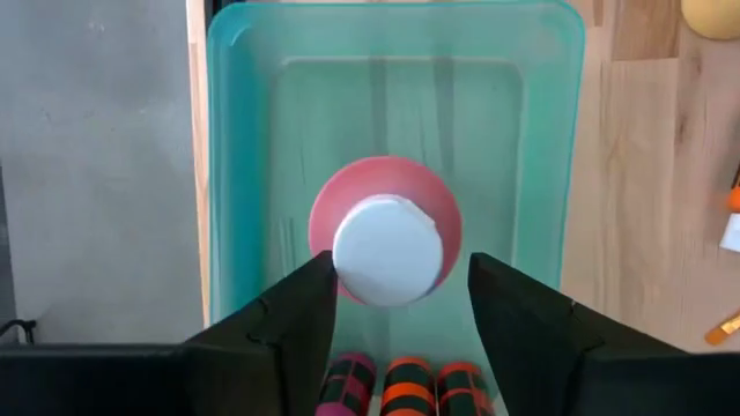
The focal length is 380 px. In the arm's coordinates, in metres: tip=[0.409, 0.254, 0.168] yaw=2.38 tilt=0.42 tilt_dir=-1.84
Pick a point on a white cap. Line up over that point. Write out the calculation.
White cap: at (386, 249)
Going straight down, the gripper lands at: (407, 276)
Gap right in the picture: about -0.003 m
Gap up in the picture: about 0.009 m
Picture right, in the arm's axes = (cos(yaw), sin(yaw)) = (cos(2.38), sin(2.38)) = (-0.724, 0.690)
Picture up, in the arm's axes = (-sin(yaw), cos(yaw)) = (-0.690, -0.724)
Move = gap right * picture right + gap up * picture up = -0.003 * (-0.724, 0.690) + 0.009 * (-0.690, -0.724) = (-0.004, -0.009) m
New position = tip + move = (0.409, 0.254) + (-0.004, -0.009) = (0.405, 0.245) m
Distance to move = sqrt((-0.004)^2 + (-0.009)^2) = 0.010 m
Lined up before moving (within 0.02 m)? 0.010 < 0.02, so yes
